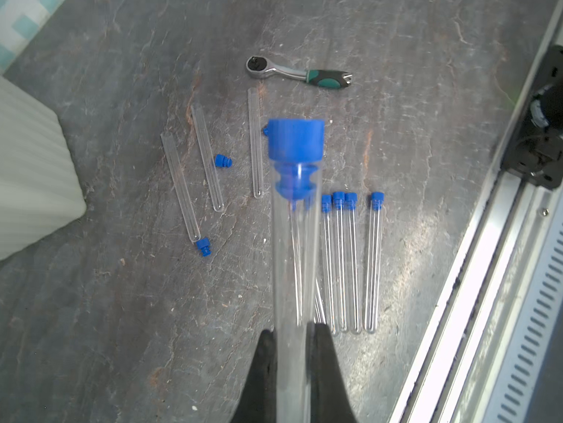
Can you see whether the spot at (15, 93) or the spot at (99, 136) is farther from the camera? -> the spot at (99, 136)
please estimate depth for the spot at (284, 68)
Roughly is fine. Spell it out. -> thirty-six centimetres
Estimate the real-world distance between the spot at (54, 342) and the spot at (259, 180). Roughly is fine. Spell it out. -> thirty-two centimetres
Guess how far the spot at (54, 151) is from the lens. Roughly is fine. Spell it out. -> thirty-three centimetres
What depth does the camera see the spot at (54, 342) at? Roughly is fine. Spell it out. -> thirty-two centimetres
